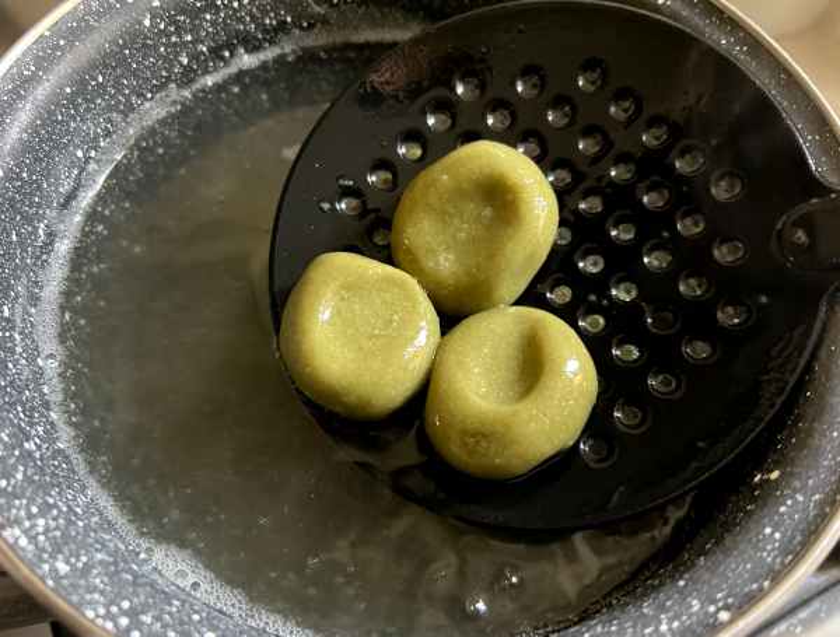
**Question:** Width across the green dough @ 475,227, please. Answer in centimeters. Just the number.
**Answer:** 3.6

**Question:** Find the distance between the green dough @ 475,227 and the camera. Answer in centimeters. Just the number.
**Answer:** 30.3

